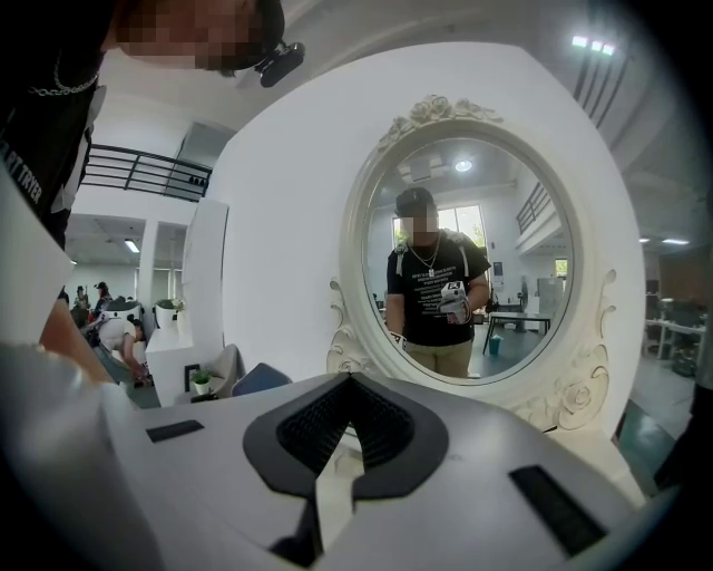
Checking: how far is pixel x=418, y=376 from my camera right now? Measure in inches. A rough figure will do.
12 in
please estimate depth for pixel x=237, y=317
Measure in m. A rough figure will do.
0.88 m
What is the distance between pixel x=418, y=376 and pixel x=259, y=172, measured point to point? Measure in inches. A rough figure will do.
47 in
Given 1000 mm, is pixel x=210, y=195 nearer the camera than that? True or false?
false
